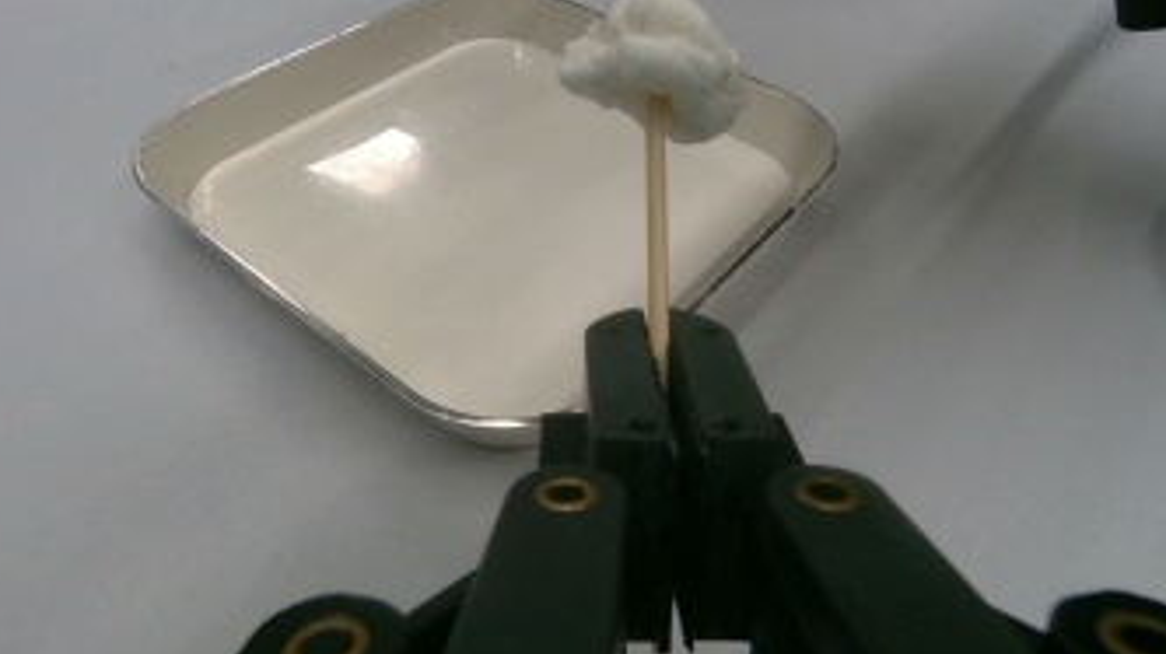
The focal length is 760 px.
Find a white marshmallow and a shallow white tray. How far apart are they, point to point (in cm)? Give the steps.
White marshmallow: at (653, 50), depth ≈ 12.1 cm
Shallow white tray: at (397, 173), depth ≈ 22.1 cm
Difference in the image plane ≈ 6.4 cm
Depth difference = 22.1 - 12.1 = 10.0 cm
Straight-line distance = √(difference in the image plane² + depth difference²) = √(6.4² + 10.0²) = 11.9 cm
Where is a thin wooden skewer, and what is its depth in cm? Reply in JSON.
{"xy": [660, 330], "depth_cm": 10.4}
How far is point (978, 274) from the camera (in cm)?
20.7
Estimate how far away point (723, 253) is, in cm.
20.3
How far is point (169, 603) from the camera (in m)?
0.138
